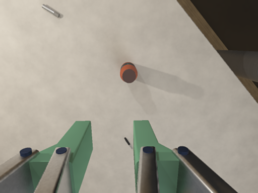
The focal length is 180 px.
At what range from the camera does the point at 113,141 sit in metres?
0.56

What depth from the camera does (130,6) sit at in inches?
18.08

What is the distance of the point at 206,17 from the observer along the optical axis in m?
1.09

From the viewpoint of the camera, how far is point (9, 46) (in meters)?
0.48

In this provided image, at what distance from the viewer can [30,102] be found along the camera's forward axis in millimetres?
524

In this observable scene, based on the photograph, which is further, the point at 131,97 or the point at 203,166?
the point at 131,97

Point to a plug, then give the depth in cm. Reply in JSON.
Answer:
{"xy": [128, 142], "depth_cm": 55.9}

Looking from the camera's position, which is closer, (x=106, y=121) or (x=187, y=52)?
(x=187, y=52)

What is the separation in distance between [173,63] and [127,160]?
0.34 meters

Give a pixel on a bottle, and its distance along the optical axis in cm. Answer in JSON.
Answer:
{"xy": [128, 72], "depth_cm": 39.0}

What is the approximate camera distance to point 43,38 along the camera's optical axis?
0.48 meters

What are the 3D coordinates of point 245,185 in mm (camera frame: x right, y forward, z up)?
(403, 622, -308)

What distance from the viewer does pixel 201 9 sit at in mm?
1068

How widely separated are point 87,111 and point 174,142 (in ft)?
0.94

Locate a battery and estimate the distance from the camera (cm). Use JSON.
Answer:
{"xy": [50, 10], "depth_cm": 44.9}

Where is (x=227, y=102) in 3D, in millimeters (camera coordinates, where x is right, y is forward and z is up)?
(293, 537, -17)

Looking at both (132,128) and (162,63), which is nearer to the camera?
(162,63)

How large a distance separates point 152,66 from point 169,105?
0.13m

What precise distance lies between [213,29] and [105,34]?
92.6 cm

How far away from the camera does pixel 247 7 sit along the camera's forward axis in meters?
0.74
